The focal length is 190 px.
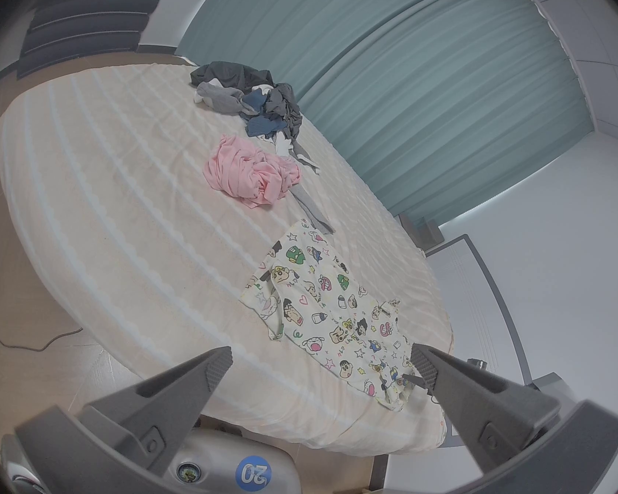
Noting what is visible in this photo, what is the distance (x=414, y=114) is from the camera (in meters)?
1.174

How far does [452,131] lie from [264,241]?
5.529 feet

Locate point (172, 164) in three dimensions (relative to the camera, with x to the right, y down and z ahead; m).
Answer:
(-0.296, -0.180, 0.346)

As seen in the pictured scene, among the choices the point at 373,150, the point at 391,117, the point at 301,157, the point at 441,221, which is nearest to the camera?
the point at 301,157

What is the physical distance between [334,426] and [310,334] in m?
0.211

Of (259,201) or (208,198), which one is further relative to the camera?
(259,201)

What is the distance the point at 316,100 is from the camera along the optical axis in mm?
1322

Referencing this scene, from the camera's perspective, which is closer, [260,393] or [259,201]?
[260,393]

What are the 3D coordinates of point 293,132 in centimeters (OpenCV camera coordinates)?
(-6.8, -46.3, 70.5)

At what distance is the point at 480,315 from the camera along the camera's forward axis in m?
0.849

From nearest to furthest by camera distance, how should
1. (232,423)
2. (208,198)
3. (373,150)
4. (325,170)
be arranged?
(232,423) < (208,198) < (325,170) < (373,150)

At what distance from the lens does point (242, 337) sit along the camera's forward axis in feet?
0.949

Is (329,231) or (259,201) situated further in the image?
(329,231)

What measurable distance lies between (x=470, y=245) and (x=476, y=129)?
961 mm

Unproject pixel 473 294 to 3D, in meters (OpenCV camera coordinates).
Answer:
(1.097, 0.311, 0.986)

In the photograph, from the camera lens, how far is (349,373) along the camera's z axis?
14.97 inches

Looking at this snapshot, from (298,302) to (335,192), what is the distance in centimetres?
61.4

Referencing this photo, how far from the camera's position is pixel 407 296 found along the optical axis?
831mm

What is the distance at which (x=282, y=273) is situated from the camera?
403 millimetres

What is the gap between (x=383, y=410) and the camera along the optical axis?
392mm

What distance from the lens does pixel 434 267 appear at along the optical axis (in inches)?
55.90

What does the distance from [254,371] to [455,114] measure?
1.895 m

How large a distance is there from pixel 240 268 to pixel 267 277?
0.186ft
